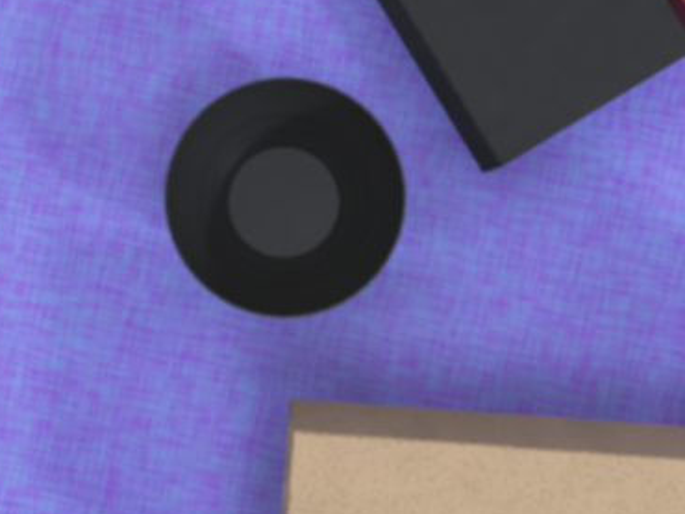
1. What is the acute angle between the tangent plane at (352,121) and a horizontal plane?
around 68 deg
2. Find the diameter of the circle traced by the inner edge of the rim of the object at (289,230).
around 0.096 metres
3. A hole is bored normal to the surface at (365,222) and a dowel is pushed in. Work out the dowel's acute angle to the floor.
around 34 deg
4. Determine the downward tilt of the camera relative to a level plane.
around 85 deg
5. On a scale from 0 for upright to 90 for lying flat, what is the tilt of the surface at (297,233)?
around 90 deg
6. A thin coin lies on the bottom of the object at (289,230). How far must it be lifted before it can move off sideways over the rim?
around 0.042 metres
